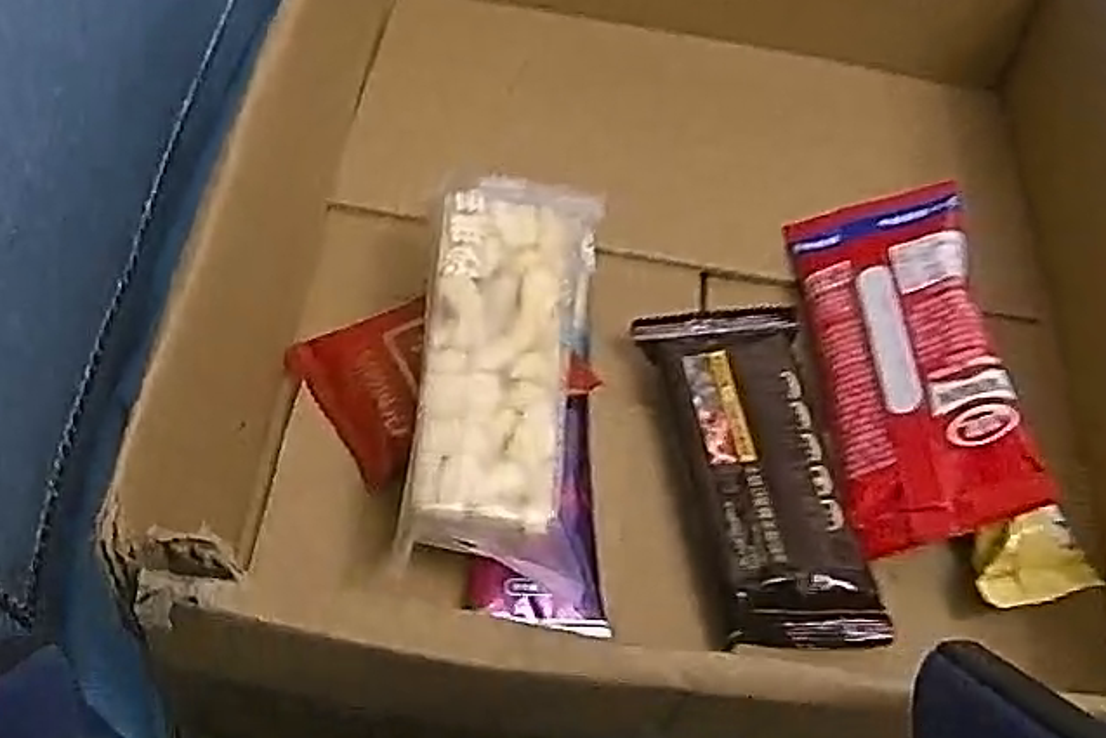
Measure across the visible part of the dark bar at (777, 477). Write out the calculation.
Real span ≈ 4.5 cm
Edges: (686, 506), (827, 462)
Span in pixels = √((827 − 686)² + (506 − 462)²) = 148 px
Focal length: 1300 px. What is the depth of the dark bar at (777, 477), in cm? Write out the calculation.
Depth = focal length × real span / span in pixels = 1300 × 4.5 / 148 = 39.5 cm
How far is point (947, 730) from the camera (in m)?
0.126
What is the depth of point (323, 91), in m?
0.415
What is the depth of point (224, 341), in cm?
32.7
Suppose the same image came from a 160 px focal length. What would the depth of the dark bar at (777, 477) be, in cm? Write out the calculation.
Depth = focal length × real span / span in pixels = 160 × 4.5 / 148 = 4.9 cm
